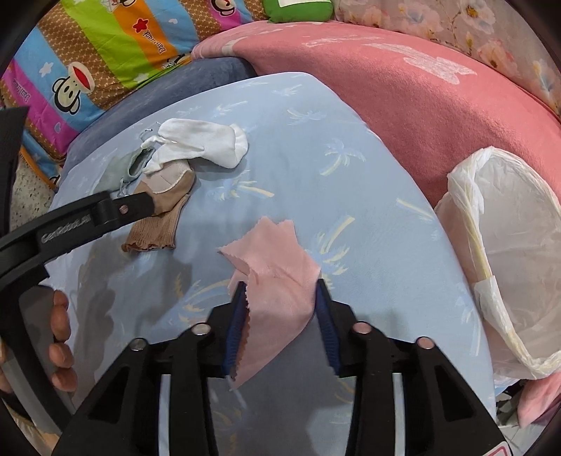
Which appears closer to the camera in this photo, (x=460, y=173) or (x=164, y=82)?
(x=460, y=173)

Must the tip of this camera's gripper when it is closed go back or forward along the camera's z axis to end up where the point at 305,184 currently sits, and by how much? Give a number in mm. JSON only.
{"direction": "forward", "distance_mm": 37}

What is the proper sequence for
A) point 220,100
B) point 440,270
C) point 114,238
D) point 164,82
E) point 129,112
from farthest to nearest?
point 164,82 > point 129,112 > point 220,100 > point 114,238 > point 440,270

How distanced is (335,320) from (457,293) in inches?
3.64

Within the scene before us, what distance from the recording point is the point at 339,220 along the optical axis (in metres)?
0.14

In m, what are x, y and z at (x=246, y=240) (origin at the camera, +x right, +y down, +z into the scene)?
(-0.023, 0.003, 0.144)

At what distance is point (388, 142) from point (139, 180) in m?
0.39

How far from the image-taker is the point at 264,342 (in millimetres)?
106

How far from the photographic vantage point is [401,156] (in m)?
0.32

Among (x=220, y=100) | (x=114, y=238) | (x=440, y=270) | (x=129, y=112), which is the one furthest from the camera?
(x=129, y=112)

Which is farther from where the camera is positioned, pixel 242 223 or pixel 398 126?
pixel 398 126

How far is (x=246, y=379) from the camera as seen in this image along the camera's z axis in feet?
0.33

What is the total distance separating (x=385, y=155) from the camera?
0.17 meters

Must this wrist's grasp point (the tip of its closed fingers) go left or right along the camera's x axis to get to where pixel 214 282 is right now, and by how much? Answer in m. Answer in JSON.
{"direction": "left", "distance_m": 0.045}

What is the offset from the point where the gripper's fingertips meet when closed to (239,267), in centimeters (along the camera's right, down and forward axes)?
(-2.8, -1.7, 0.5)

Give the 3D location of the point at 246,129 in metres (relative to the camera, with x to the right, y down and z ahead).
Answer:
(-0.040, -0.120, 0.223)

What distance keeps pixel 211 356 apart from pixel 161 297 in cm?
9.1

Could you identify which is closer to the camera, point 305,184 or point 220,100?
point 305,184

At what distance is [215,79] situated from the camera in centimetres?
51.1

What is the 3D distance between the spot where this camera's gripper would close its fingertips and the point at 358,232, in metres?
0.06

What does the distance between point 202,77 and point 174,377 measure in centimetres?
71.1

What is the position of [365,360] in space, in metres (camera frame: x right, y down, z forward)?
(0.027, 0.041, 0.059)

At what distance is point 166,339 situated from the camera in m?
0.12

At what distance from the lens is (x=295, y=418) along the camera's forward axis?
0.286 ft

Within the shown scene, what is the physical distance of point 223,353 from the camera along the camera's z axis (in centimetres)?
6.8

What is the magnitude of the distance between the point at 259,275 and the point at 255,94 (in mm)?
286

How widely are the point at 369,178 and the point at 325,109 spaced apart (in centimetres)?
12.3
